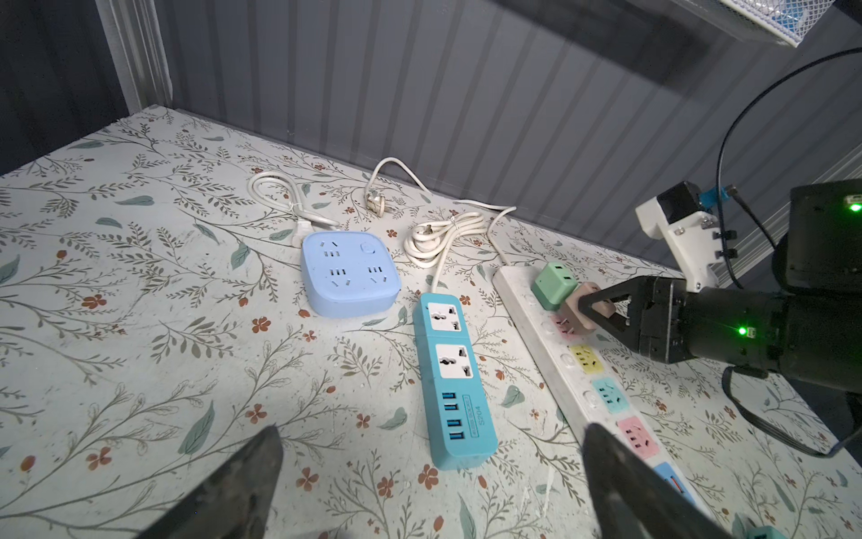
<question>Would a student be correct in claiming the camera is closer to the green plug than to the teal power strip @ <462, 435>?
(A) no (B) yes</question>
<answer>(A) no</answer>
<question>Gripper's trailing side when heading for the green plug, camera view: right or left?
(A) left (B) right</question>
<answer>(A) left</answer>
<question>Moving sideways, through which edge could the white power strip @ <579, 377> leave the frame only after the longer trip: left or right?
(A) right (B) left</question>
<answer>(B) left</answer>
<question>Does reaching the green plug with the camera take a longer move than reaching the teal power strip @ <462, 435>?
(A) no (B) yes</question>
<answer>(B) yes</answer>
